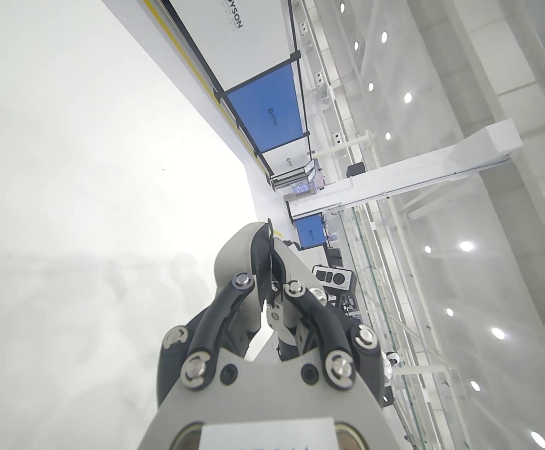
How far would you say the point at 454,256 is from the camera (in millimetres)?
3405

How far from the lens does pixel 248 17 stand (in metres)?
1.424

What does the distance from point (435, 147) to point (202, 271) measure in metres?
4.416

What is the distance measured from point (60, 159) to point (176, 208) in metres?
0.143

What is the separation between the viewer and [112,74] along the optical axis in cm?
23.8

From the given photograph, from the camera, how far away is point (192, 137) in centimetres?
39.9

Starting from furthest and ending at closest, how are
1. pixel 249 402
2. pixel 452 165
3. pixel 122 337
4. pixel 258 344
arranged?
pixel 452 165 → pixel 258 344 → pixel 122 337 → pixel 249 402

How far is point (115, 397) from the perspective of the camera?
0.538ft

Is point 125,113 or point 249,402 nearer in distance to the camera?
point 249,402

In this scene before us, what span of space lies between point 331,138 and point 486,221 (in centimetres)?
353.1

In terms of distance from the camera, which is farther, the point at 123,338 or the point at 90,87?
the point at 90,87

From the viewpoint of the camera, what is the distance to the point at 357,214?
198.01 inches

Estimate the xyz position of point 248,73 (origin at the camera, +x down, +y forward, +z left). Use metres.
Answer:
(-1.558, 1.806, 0.198)

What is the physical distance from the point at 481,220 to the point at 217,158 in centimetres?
409.0

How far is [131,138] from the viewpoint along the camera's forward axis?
24.9 centimetres

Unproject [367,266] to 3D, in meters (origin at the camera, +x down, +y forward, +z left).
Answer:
(0.730, 5.012, -2.559)

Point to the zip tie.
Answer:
(269, 228)

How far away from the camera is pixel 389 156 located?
14.160 feet
